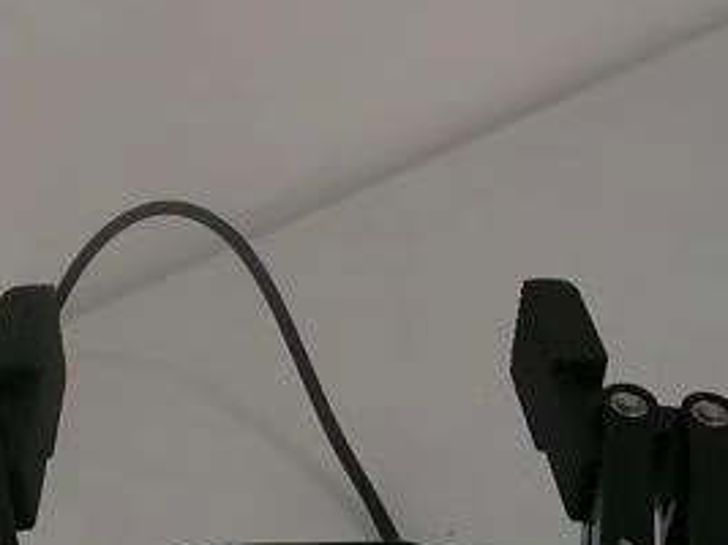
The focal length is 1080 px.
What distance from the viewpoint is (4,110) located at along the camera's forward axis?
0.38 metres

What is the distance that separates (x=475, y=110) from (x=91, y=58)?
20.3 cm

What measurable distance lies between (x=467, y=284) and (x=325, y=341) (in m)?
0.06

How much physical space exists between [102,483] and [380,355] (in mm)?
107

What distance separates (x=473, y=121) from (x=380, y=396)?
195 mm

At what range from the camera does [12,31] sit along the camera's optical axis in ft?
1.21

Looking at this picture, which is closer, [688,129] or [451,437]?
[451,437]

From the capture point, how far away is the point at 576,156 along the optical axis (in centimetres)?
47.7

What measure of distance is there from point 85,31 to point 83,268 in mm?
99

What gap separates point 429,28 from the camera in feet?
1.56

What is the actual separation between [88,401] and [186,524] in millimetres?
73

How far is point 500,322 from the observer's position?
1.308 feet

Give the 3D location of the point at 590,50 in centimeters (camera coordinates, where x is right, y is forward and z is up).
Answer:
(11.2, 54.4, 11.2)

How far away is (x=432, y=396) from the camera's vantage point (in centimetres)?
37.2

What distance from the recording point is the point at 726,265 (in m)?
0.40

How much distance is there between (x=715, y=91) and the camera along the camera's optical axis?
51.4 cm

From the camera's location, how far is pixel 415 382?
1.239ft

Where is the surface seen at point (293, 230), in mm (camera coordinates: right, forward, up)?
(-31, 462, 19)

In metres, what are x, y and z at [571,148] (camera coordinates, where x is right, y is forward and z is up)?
(0.091, 0.484, 0.056)
